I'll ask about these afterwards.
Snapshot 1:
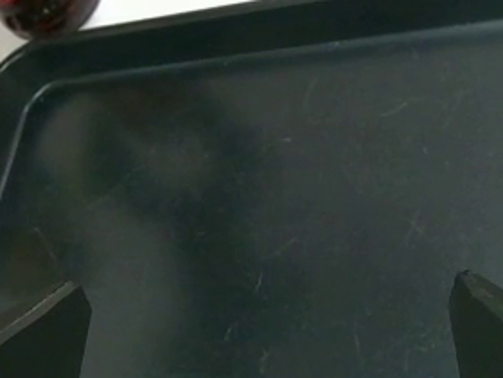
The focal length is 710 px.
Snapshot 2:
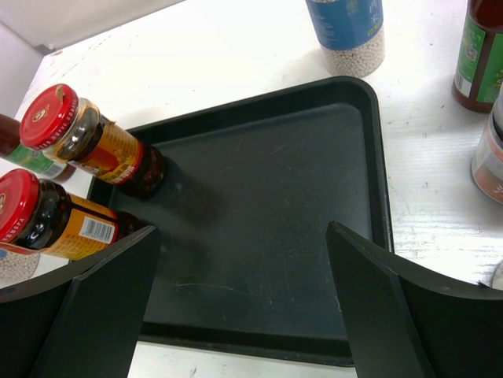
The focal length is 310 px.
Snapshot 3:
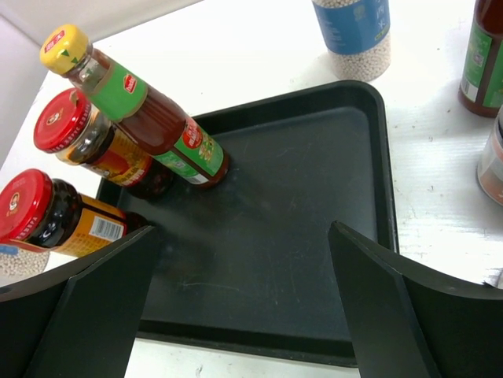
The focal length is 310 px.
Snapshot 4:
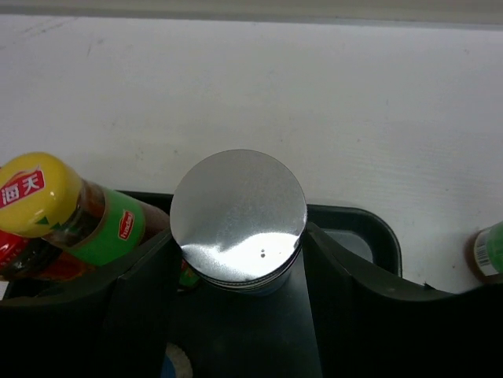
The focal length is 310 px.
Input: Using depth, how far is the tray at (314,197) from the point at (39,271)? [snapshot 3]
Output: about 14.6 inches
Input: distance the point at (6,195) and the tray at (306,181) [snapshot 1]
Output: about 7.2 inches
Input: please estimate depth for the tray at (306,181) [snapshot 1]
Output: about 12.6 inches
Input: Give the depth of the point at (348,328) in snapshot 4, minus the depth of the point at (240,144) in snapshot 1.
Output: -10.8 inches
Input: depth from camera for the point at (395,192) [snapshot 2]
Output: about 9.8 inches
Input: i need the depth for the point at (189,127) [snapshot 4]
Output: about 13.7 inches
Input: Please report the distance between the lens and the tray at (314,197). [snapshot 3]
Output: about 11.2 inches
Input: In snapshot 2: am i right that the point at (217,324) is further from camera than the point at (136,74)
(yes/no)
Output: no
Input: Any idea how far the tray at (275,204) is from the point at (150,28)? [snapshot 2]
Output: about 16.6 inches
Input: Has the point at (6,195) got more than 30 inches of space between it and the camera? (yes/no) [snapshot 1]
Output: no
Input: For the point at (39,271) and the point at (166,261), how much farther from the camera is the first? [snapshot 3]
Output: about 2.8 inches
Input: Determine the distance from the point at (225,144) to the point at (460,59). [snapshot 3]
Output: about 9.5 inches
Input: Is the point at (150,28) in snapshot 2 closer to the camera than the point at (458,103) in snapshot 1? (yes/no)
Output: no
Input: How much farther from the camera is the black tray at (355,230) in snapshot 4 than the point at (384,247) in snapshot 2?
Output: 2.4 inches
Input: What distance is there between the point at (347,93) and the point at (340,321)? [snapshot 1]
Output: about 4.3 inches
